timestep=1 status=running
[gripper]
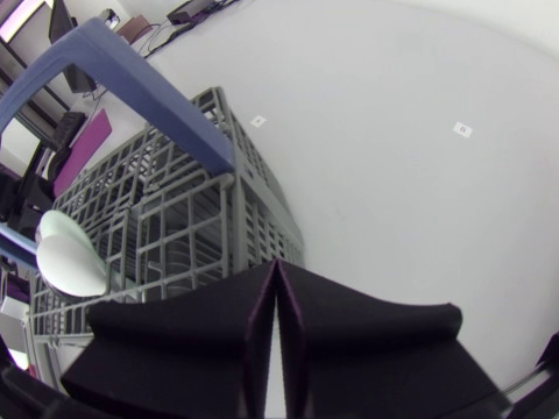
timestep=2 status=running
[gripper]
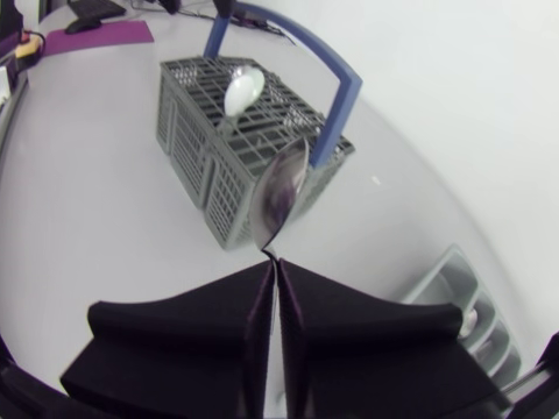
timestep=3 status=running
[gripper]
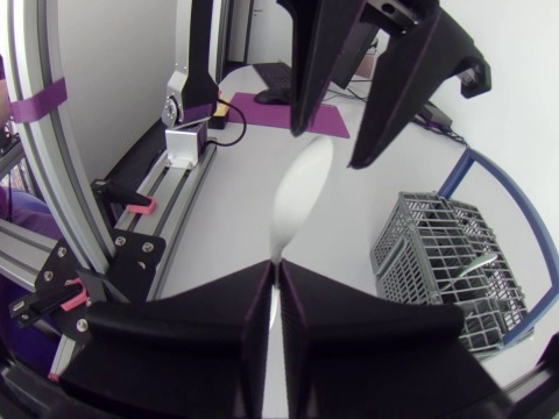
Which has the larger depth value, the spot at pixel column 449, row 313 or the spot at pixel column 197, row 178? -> the spot at pixel column 197, row 178
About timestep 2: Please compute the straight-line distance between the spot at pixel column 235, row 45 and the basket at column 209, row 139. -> About 642 mm.
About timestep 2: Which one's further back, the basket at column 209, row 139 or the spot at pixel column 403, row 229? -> the spot at pixel column 403, row 229
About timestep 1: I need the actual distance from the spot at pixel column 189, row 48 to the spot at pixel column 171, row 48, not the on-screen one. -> Around 135 mm.
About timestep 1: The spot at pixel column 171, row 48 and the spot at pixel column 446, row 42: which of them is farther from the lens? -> That would be the spot at pixel column 171, row 48.
